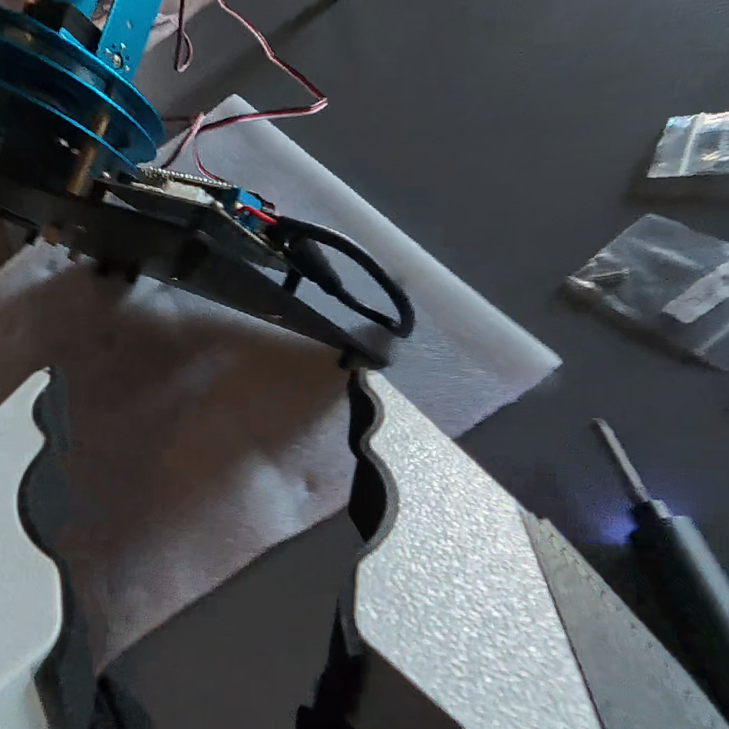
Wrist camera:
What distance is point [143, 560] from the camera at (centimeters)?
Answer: 23.6 centimeters.
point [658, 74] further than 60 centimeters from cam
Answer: Nope.
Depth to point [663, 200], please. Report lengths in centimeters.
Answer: 28.0 centimeters.
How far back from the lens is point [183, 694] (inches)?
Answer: 7.9 inches.
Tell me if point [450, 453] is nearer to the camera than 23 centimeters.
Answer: Yep.
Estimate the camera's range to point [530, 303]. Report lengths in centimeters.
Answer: 26.6 centimeters.
